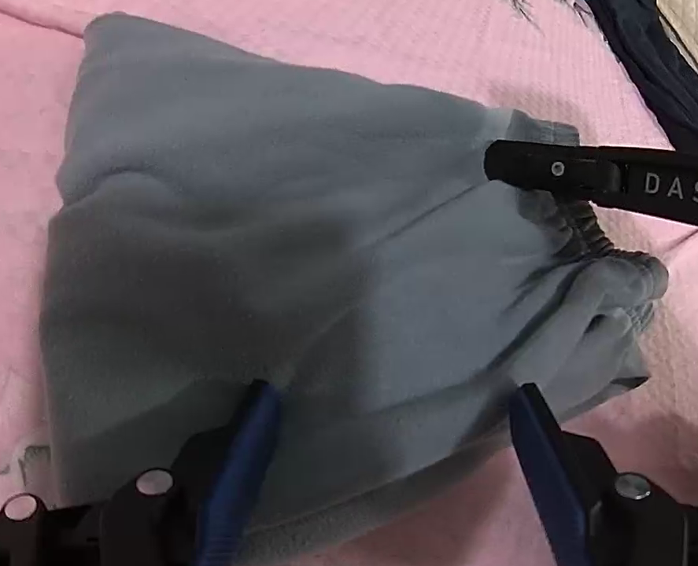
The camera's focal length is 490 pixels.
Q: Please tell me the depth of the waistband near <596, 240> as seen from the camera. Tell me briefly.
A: The distance between the lens and the waistband near <596, 240> is 6.4in.
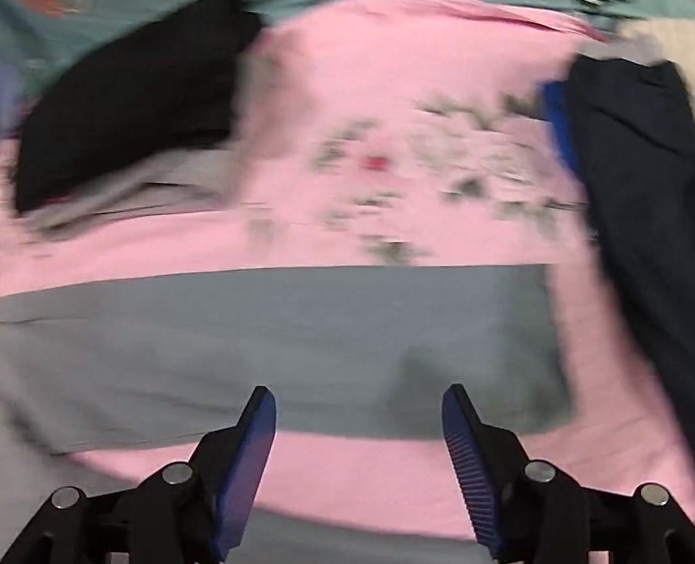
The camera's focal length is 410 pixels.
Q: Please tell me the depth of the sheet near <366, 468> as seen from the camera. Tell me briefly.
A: The distance between the lens and the sheet near <366, 468> is 8.2in.
